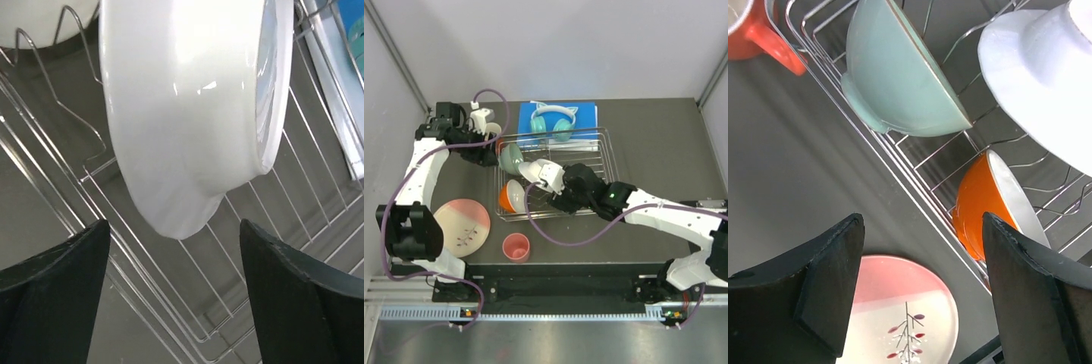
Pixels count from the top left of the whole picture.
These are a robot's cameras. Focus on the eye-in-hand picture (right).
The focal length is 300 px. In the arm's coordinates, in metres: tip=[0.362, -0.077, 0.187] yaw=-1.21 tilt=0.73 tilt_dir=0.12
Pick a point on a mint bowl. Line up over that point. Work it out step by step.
Mint bowl: at (901, 76)
Spot straight below the gripper: (891, 175)
Error right in the picture ≈ -0.005 m (measured parallel to the ground, though from here the point appears right of the landing spot)
Error up in the picture ≈ 0.075 m
Picture right, in the arm's axes = (cos(yaw), sin(yaw)) = (cos(-1.21), sin(-1.21)) = (0.353, -0.936)
Picture up, in the arm's axes = (-sin(yaw), cos(yaw)) = (0.936, 0.353)
Move = error right * picture right + error up * picture up = -0.005 * (0.353, -0.936) + 0.075 * (0.936, 0.353) = (0.068, 0.031) m
Target = tip + move = (0.362, -0.077) + (0.068, 0.031) = (0.430, -0.046) m
Length of the move = sqrt(0.068^2 + 0.031^2) = 0.075 m
Lined up before moving (within 0.02 m)? 0.075 >= 0.02, so no
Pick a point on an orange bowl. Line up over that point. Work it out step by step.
Orange bowl: at (977, 208)
Spot straight below the gripper: (891, 175)
Error right in the picture ≈ 0.054 m
Error up in the picture ≈ -0.013 m
Picture right, in the arm's axes = (cos(yaw), sin(yaw)) = (cos(-1.21), sin(-1.21)) = (0.353, -0.936)
Picture up, in the arm's axes = (-sin(yaw), cos(yaw)) = (0.936, 0.353)
Move = error right * picture right + error up * picture up = 0.054 * (0.353, -0.936) + (-0.013) * (0.936, 0.353) = (0.007, -0.055) m
Target = tip + move = (0.362, -0.077) + (0.007, -0.055) = (0.369, -0.132) m
Length of the move = sqrt(0.007^2 + (-0.055)^2) = 0.055 m
Lined up before moving (within 0.02 m)? 0.055 >= 0.02, so no
